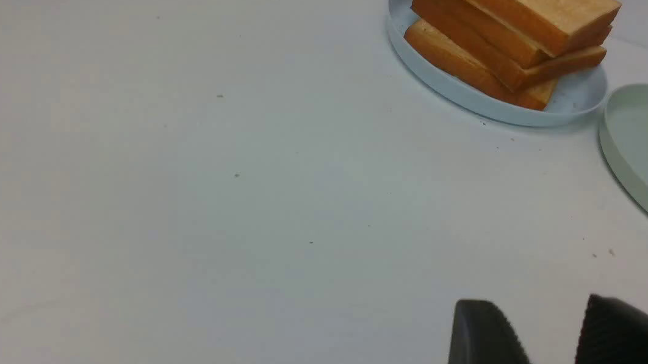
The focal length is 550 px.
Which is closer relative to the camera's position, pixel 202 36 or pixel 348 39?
pixel 202 36

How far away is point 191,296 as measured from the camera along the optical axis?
23.5 centimetres

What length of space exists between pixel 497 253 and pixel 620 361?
0.207 meters

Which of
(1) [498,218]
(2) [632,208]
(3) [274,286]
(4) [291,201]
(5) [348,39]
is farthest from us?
(5) [348,39]

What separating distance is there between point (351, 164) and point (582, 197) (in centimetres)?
15.6

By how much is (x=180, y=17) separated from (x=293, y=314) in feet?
0.773

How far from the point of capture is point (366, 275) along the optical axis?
26.7 centimetres

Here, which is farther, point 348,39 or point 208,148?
point 348,39

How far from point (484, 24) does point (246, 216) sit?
22.7 cm

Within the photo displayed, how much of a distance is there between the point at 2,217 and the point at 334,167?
165 mm

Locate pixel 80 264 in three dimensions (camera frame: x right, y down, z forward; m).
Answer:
(-0.103, 0.035, 0.232)

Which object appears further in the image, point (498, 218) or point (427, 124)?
point (427, 124)

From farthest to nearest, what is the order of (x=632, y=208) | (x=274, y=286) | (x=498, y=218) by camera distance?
(x=632, y=208)
(x=498, y=218)
(x=274, y=286)

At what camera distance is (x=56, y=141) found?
27.6 cm

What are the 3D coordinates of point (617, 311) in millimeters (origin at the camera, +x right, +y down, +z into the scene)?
(56, 25, 106)

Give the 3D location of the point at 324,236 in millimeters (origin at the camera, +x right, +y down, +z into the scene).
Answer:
(0, 28, 277)

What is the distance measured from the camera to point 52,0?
357mm

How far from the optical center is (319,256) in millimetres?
267

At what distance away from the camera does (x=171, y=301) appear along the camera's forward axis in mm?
231

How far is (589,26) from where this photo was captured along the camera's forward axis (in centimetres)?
38.5

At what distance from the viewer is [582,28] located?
0.379 meters

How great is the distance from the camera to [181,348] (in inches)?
8.57

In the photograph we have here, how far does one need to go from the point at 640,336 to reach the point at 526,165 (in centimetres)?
28.2
